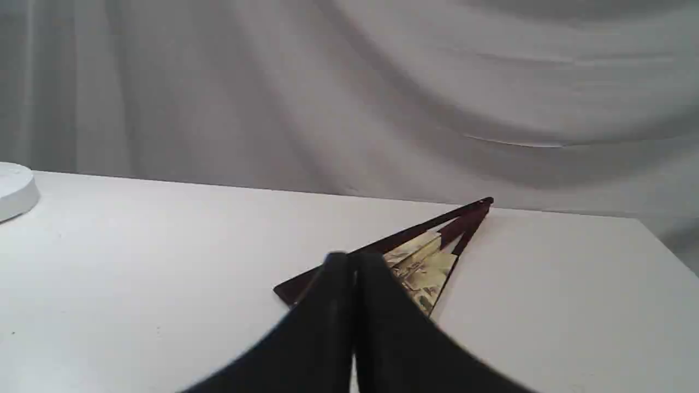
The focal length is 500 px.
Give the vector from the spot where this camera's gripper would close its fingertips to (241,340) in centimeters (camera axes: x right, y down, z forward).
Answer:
(-9.4, 11.5, 29.5)

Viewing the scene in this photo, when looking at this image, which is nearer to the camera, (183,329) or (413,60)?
(183,329)

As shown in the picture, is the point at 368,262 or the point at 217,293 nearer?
the point at 368,262

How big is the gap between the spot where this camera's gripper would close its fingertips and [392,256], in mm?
417

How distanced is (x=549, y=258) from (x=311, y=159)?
0.50 meters

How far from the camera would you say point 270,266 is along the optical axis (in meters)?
0.51

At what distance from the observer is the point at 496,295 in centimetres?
48.7

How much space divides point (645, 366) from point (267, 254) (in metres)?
0.36

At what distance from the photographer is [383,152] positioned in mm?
899

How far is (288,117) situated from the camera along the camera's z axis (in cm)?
92.7

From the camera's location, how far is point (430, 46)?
809mm

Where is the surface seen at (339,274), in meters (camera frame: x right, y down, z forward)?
(-0.003, 0.022, 0.100)

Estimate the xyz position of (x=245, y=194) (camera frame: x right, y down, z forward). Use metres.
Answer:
(-0.145, 0.035, 0.666)

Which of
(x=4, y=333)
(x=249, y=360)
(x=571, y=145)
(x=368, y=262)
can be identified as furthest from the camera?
(x=571, y=145)

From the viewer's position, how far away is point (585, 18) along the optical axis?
74.7 centimetres

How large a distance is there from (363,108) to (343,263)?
0.79m

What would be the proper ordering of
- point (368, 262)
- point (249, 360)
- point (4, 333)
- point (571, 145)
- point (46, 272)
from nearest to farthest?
point (249, 360) < point (368, 262) < point (4, 333) < point (46, 272) < point (571, 145)

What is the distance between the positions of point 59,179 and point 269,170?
0.38 meters

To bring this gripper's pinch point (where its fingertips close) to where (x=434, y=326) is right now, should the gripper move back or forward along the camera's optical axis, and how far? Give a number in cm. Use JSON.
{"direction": "back", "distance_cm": 4.1}

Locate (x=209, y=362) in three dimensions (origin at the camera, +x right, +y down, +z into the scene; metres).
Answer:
(-0.113, 0.153, 0.393)

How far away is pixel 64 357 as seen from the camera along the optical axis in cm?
39.0

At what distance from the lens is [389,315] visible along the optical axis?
8.4 cm

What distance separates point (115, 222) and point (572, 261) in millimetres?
527

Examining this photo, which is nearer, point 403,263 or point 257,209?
point 403,263

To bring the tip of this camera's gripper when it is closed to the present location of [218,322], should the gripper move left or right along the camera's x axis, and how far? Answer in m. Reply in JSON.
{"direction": "left", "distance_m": 0.118}

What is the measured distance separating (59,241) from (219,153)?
0.47 m

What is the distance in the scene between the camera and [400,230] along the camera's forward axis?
596 millimetres
